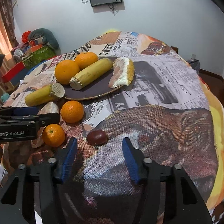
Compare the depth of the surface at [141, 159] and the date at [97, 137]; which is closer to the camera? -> the surface at [141, 159]
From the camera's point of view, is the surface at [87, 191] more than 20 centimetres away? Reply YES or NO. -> NO
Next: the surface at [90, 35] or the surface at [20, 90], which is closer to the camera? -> the surface at [20, 90]
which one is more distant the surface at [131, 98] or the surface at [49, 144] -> the surface at [131, 98]
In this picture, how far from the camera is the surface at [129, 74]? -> 19.2 centimetres
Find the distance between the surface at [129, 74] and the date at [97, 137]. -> 13.2 centimetres
